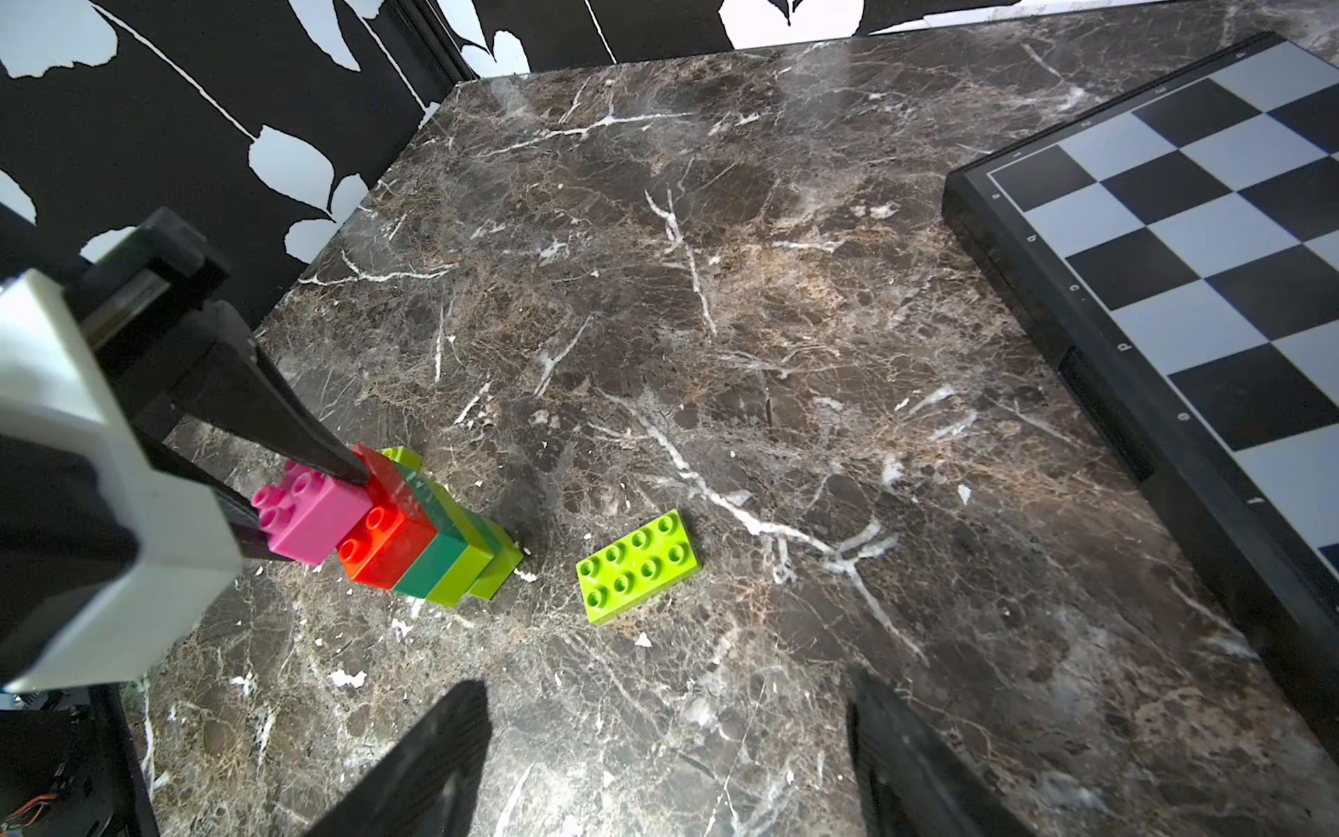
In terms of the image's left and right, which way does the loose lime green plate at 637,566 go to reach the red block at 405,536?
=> left
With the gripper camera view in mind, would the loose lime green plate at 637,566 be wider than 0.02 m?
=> Yep.
